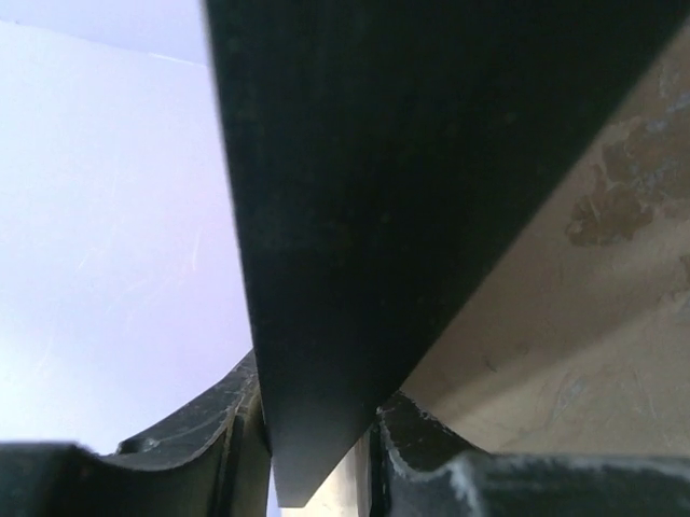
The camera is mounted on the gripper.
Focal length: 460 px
Query: Could you estimate how far the spot at pixel (237, 330) is from the camera? No need to be exact. Tell me briefly.
Result: Roughly 65 centimetres from the viewpoint.
Query: Let me know the depth of the spot at pixel (682, 297). No need to be exact. Tell me briefly.
Result: Roughly 15 centimetres.
Query: Please give distance of the spot at pixel (149, 297) from the spot at pixel (483, 407). No need to be exact. Tell me briefly.
Result: Just about 50 centimetres.
Query: how far the spot at pixel (682, 297) from the spot at pixel (85, 116)
No need to be exact. Tell me briefly.
Result: I'd say 75 centimetres.
Query: Along the viewing direction, how far away is the spot at pixel (483, 407)? No need to be exact. Tell me briefly.
Result: The spot at pixel (483, 407) sits about 24 centimetres away.
Query: i need the depth for the spot at pixel (63, 121)
No need to be exact. Tell me briefly.
Result: 65 centimetres from the camera.
Query: If I'm looking through this camera, how far away is the spot at pixel (149, 297)? No need to be exact. Tell me briefly.
Result: 62 centimetres.
